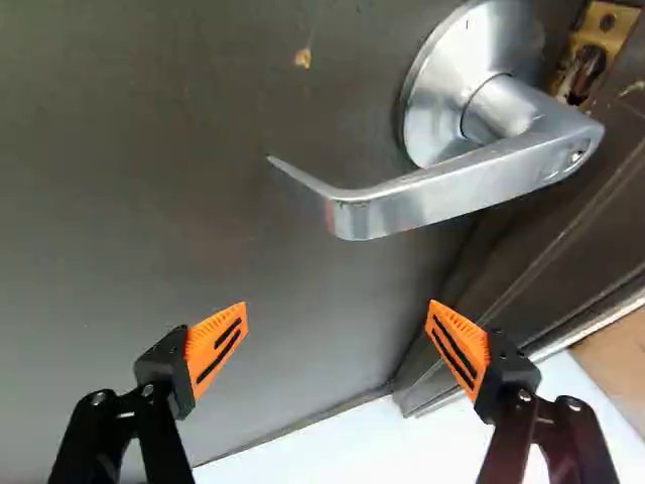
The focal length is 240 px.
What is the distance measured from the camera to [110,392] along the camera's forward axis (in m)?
0.11

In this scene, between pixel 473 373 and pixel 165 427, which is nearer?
pixel 165 427

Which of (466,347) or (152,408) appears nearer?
(152,408)

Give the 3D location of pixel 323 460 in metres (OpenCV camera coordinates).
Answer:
(-0.022, 0.676, 0.774)

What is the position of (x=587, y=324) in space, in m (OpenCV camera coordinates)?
(0.198, 0.056, 0.180)

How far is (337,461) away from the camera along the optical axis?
76.8 cm

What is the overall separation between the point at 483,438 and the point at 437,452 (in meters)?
0.15

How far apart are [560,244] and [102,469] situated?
0.28 m

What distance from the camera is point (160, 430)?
8.9cm

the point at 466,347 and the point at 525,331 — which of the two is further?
the point at 525,331

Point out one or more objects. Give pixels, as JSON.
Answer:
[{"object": "silver lever handle", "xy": [453, 193]}, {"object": "brass plate", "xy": [595, 49]}]

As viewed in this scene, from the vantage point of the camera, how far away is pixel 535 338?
0.22 metres

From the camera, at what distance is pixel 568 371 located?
2.763ft

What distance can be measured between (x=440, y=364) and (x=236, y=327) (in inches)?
15.46

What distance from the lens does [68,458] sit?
0.08m

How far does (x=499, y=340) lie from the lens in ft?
0.42

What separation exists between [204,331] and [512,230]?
9.67 inches

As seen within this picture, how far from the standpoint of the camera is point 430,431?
0.79 meters
